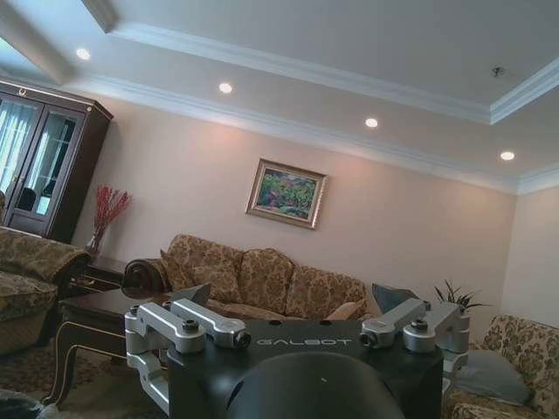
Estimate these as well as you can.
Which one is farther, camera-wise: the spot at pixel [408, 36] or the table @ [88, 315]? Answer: The spot at pixel [408, 36] lies farther out.
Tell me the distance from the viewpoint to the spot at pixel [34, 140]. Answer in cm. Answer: Close to 343.8 centimeters.
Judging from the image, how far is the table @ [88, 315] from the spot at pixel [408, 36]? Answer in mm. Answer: My estimate is 2576 millimeters.
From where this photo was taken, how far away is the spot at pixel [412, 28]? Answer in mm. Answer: The camera is 2248 millimeters from the spot at pixel [412, 28].
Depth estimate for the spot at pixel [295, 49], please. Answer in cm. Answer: Looks like 278.0 centimeters.
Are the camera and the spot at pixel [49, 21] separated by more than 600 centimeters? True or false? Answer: false
